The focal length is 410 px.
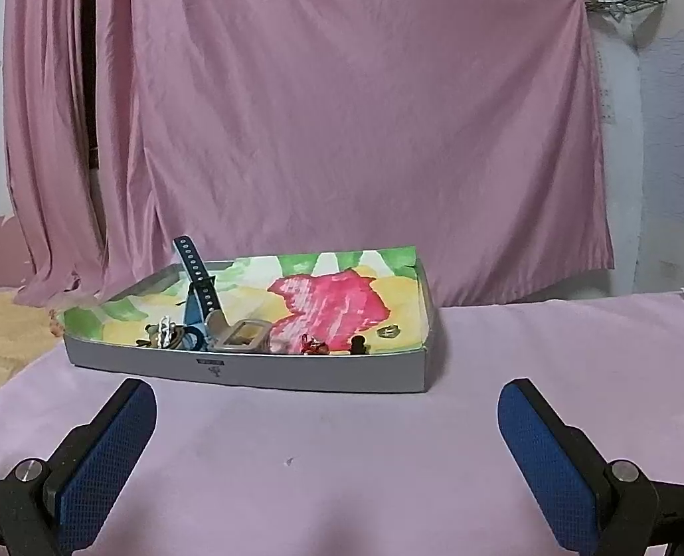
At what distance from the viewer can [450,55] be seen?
3.283 ft

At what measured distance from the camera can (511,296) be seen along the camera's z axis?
115.2cm

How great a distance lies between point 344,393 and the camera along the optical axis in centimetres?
29.9

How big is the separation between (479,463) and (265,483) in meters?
0.127

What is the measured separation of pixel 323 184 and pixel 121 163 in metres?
0.638

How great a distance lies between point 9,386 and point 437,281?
104.0 cm

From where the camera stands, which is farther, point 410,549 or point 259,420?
point 259,420

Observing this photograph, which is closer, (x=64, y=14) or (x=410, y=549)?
(x=410, y=549)

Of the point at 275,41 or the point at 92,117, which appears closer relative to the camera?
the point at 275,41

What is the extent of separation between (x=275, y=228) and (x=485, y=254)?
59.2 cm

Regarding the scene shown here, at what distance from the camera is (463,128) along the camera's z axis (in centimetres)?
105.3

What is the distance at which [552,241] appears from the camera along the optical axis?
109.8 centimetres

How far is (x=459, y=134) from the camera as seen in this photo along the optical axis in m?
1.059

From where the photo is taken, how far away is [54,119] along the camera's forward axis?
1.164 metres

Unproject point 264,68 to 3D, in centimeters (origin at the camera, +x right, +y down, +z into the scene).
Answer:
(-21.8, -60.4, 105.1)

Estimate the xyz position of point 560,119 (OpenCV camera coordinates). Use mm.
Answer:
(633, -449, 991)

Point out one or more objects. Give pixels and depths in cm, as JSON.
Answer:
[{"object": "tray", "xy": [254, 373], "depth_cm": 29.9}, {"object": "cloth", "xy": [354, 483], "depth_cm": 21.3}]

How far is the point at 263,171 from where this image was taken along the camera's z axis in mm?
1109
